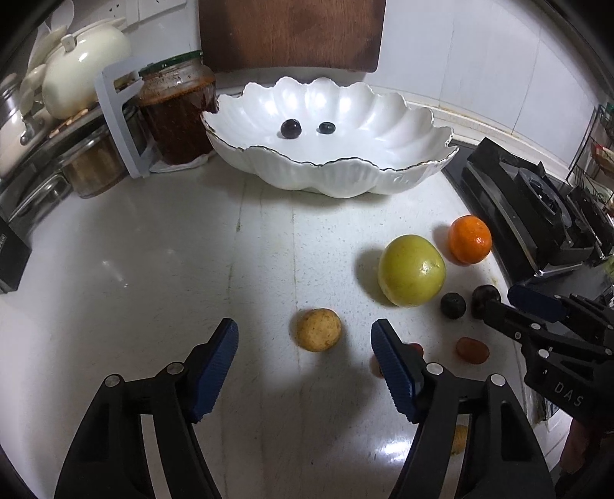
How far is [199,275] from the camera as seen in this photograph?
17.3 cm

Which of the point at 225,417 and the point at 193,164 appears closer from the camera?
the point at 225,417

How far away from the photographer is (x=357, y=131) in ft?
0.990

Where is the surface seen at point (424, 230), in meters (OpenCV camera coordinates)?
(0.115, -0.028, 0.203)

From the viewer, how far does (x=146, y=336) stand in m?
0.142

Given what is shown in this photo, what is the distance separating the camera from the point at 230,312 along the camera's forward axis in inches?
6.17

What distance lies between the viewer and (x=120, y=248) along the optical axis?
0.187 m

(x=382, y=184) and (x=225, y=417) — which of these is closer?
(x=225, y=417)

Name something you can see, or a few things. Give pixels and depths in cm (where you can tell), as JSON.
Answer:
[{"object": "scalloped bowl", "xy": [345, 180], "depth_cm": 15.9}, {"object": "dark reddish-brown wooden board", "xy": [291, 34]}, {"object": "white speckled counter", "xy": [153, 268], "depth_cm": 17.5}, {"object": "cream pot", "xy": [82, 57]}, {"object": "mottled tan-yellow small fruit", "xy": [318, 329], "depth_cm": 13.0}]

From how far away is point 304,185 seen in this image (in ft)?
0.582

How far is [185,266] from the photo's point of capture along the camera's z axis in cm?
17.7

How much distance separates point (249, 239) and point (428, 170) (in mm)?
157

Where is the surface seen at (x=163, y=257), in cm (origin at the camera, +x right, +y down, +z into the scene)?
(-12.4, -0.2, 18.2)

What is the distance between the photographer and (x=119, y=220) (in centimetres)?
21.1

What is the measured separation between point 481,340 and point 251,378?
0.573 ft

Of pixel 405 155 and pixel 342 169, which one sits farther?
pixel 405 155

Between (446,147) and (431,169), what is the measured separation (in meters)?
0.070
